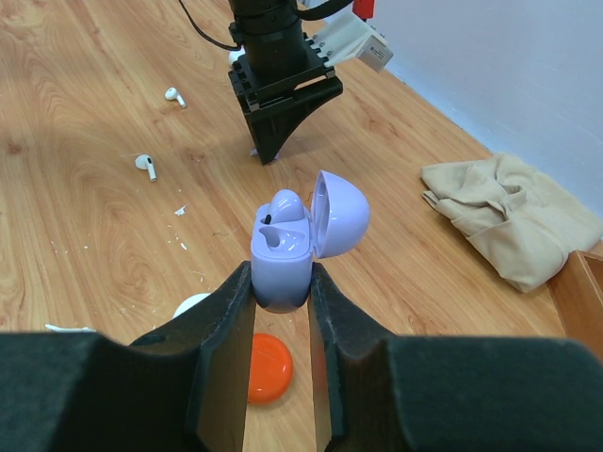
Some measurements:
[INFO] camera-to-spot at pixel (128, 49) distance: 519 mm.
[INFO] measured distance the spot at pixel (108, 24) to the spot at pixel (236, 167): 352 mm.
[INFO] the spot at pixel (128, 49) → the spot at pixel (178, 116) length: 168 mm.
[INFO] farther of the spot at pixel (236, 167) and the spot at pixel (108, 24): The spot at pixel (108, 24).
